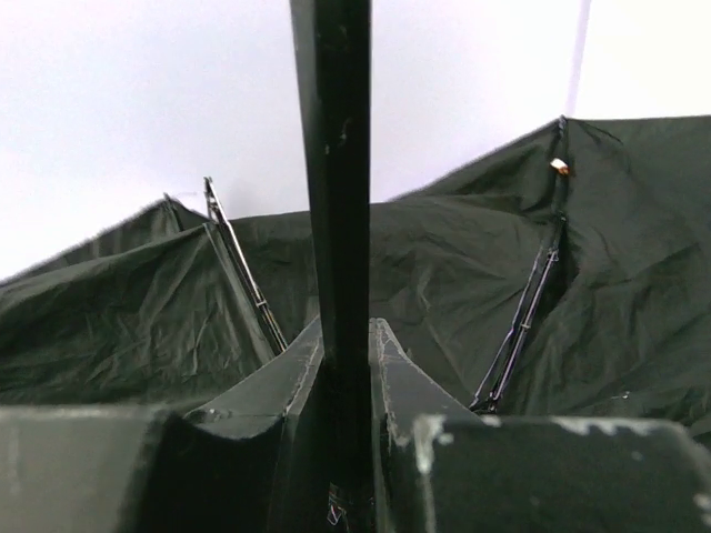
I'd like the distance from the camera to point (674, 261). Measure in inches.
12.3 inches
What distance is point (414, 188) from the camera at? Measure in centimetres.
51.1 centimetres
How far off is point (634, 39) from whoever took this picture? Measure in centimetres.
48.9 centimetres
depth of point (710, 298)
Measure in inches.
11.1 inches
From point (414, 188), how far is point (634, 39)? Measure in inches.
10.8 inches
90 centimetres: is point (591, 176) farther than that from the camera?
nope
